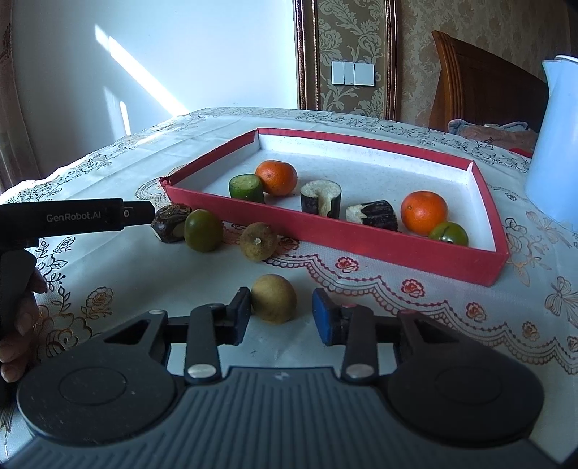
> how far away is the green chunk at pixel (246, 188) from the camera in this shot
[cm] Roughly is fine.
about 25 centimeters
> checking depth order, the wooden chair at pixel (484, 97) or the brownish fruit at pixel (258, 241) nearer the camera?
the brownish fruit
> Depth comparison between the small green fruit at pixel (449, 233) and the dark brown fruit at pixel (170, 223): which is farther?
the dark brown fruit
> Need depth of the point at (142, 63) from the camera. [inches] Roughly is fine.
about 30 inches
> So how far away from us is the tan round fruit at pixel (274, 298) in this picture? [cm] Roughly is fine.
about 13 centimeters
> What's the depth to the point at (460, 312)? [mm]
about 147 millimeters
